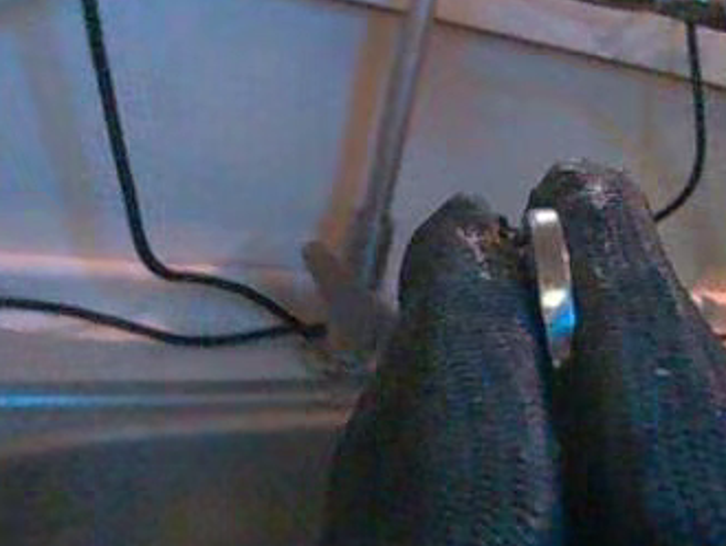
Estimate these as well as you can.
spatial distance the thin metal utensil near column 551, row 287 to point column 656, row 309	9 mm
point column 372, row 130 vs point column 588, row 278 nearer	Point column 588, row 278
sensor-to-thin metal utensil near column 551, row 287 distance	75 mm
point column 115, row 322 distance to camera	473 mm
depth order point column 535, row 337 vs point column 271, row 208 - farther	Point column 271, row 208
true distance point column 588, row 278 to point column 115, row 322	424 mm
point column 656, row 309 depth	70 mm
